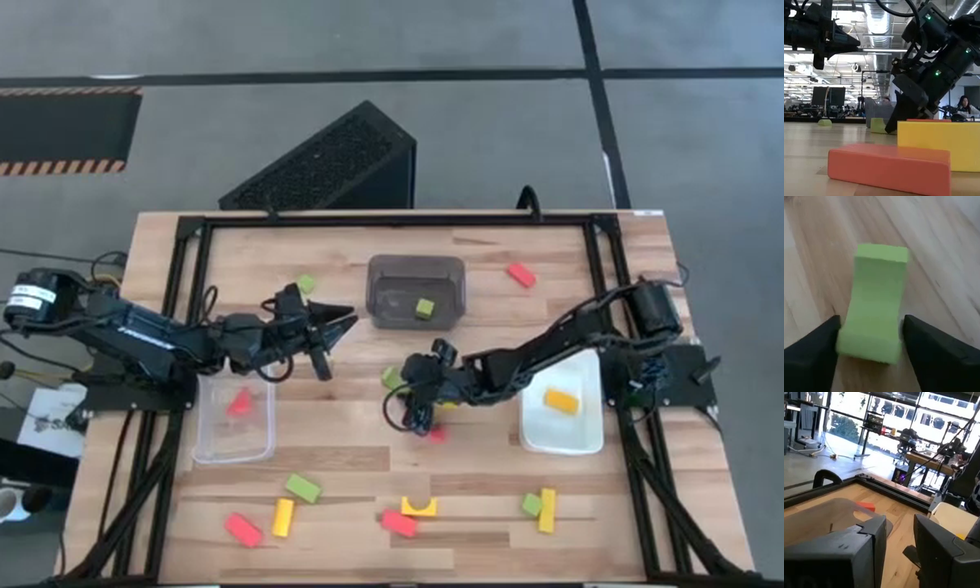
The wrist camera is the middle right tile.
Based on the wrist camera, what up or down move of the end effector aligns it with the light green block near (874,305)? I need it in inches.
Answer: Approximately 0.5 inches up.
